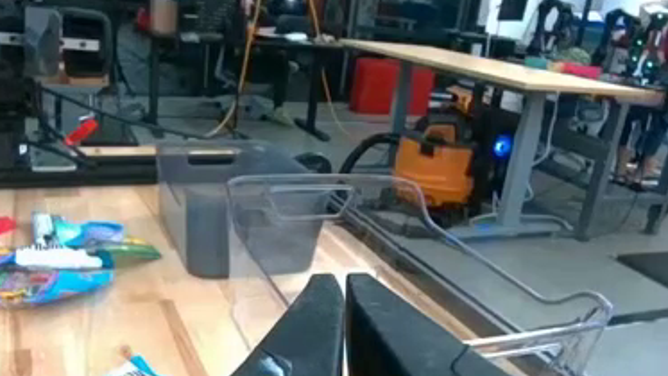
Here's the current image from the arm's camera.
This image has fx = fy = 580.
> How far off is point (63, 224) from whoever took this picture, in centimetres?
56.1 centimetres
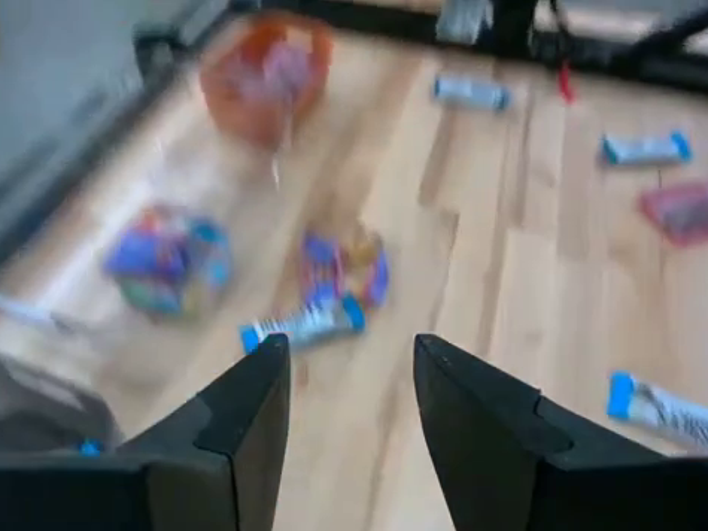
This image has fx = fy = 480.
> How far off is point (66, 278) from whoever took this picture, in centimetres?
39.1 centimetres
